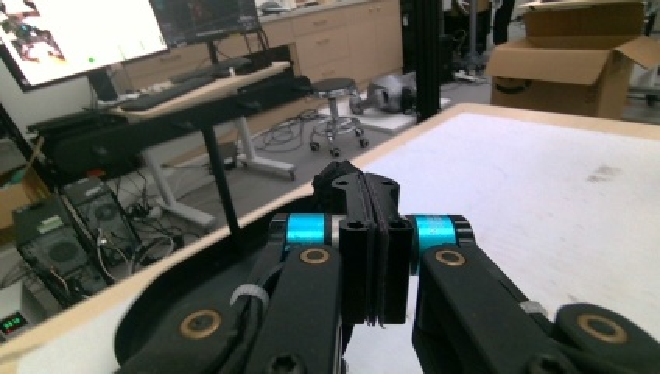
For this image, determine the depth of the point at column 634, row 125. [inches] 22 inches
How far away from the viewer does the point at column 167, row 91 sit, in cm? 145 centimetres
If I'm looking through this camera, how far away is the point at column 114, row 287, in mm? 436 millimetres
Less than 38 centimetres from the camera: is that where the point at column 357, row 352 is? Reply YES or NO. YES
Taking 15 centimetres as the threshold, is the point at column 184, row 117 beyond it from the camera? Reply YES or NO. YES
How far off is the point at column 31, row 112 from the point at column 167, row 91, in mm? 1648 millimetres
